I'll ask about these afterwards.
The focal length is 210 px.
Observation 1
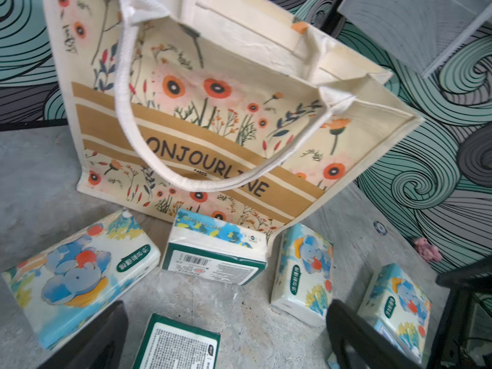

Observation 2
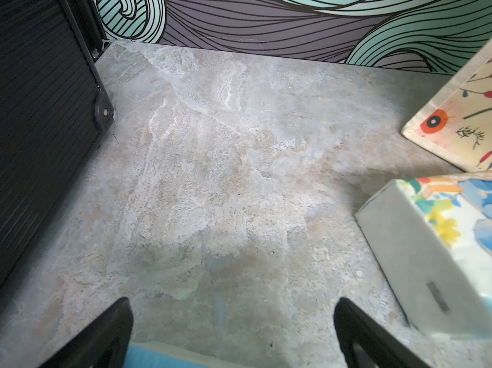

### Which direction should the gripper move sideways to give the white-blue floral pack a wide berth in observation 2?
left

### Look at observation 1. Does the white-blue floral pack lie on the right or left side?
left

